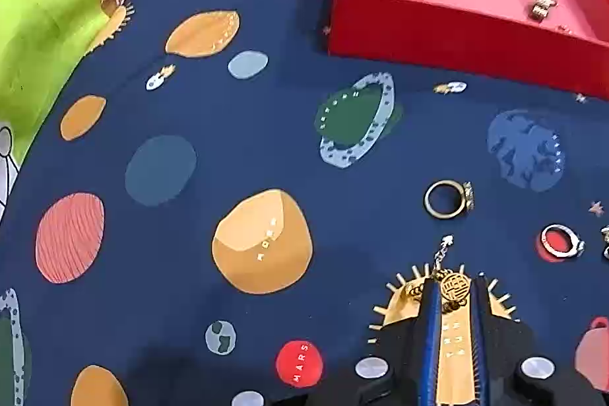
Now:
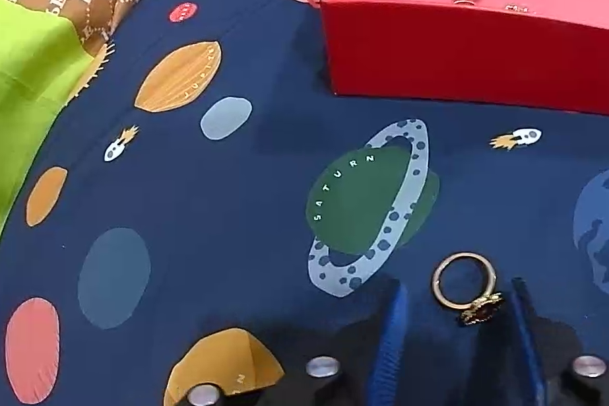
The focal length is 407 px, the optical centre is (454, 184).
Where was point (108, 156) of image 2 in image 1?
[149, 86]
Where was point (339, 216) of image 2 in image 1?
[338, 125]
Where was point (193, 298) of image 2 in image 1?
[234, 176]
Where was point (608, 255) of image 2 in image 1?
[510, 159]
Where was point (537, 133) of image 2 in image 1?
[463, 85]
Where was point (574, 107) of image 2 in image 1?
[488, 72]
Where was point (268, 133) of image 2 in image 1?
[280, 77]
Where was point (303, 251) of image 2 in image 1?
[314, 145]
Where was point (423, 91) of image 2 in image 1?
[390, 55]
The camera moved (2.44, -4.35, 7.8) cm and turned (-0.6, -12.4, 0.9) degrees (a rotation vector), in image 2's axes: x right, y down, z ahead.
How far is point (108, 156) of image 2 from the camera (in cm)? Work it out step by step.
Match in image 1: (149, 86)
Lens distortion: too large to triangulate
Depth ≈ 13.8 cm
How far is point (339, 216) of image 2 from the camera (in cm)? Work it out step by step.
Match in image 1: (338, 125)
Lens distortion: small
Without the rotation = (338, 125) rotated by (0.6, 12.4, -0.9) degrees = (428, 124)
Disparity in y = 124 - 216 = -92 px
Pixels from centre = 124 - 184 = -60 px
Depth = (focal length × move down - pixels from centre × move ahead) / disparity = (407 × (-4.35) - (-60) × 7.8) / (-92) = (-1770.45 - (-468)) / (-92) = -1302.45 / (-92) = 14.2 cm
